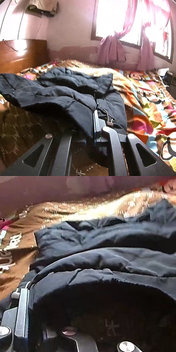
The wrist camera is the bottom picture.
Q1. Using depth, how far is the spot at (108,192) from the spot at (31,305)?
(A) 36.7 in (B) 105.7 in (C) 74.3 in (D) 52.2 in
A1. (D)

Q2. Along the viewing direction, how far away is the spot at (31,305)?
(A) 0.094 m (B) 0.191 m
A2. (A)

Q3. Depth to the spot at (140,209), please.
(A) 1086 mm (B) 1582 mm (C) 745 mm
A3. (C)

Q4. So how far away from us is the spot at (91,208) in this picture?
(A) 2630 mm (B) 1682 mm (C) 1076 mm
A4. (C)

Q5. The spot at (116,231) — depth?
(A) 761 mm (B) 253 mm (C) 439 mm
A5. (C)

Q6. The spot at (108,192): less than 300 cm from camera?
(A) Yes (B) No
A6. (A)

